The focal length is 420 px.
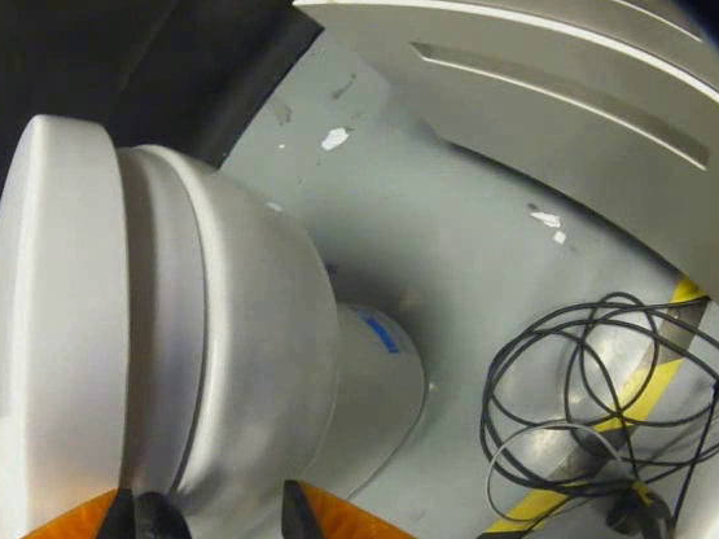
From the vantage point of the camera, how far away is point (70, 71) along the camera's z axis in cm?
66.3

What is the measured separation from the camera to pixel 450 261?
0.573m

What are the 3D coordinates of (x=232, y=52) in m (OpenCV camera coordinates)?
(-0.266, -0.675, 0.939)

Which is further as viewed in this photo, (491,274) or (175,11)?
(175,11)

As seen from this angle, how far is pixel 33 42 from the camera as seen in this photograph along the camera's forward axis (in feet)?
1.809

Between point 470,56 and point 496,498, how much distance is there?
476mm

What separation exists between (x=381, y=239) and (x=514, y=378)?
318 mm

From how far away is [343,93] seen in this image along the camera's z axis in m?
0.818

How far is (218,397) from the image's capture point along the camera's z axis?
0.442 feet

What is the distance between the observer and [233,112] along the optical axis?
1031 millimetres

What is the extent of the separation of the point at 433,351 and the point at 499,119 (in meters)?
0.334

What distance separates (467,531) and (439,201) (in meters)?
0.504

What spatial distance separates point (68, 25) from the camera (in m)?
0.588

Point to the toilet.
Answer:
(216,336)

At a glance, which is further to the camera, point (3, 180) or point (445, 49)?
point (3, 180)

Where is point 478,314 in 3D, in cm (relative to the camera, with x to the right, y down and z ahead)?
(15.9, 5.9, 52.6)

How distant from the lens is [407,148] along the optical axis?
2.188ft

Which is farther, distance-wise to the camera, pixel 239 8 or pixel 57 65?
pixel 239 8

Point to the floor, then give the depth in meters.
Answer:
(464, 233), 0.574 meters
